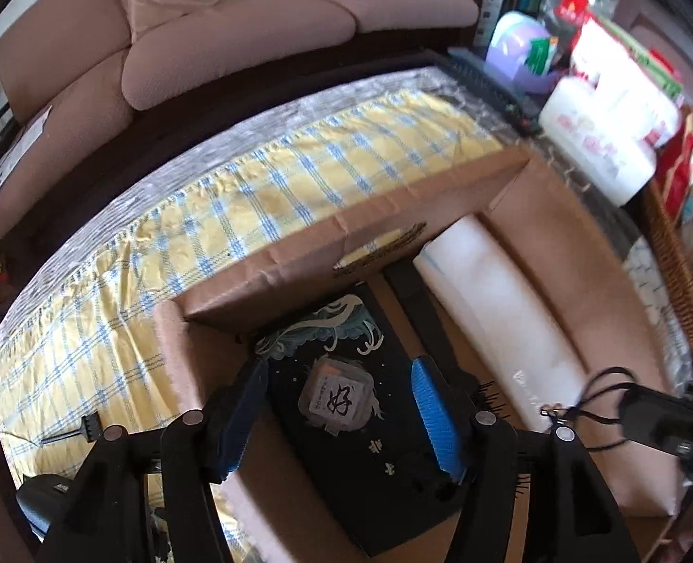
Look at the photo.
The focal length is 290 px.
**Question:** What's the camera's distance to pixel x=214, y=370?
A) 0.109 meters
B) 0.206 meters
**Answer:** A)

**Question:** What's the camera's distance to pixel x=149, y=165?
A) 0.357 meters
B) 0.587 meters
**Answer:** B)

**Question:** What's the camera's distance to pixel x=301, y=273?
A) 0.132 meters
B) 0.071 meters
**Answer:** A)

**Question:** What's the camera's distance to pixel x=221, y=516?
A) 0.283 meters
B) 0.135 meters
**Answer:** B)

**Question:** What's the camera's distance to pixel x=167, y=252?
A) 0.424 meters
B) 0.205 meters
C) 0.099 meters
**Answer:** B)

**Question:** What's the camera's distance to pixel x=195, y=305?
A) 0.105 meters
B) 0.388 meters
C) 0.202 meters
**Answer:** A)

